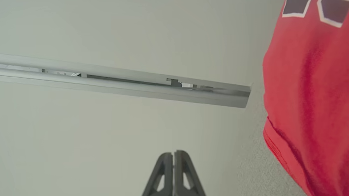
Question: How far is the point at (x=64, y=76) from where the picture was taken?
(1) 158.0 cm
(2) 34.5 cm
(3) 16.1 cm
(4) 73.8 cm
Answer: 4

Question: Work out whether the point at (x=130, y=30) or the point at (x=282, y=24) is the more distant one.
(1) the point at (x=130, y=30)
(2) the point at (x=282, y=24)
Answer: 1

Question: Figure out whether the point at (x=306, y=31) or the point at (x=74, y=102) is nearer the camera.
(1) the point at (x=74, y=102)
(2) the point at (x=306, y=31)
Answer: 2

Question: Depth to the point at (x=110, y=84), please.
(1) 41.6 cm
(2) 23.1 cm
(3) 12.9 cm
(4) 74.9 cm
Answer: 4

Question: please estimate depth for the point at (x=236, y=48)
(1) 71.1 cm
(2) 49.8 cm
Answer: 1

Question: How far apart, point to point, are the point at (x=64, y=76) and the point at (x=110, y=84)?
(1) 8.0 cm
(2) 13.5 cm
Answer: 2

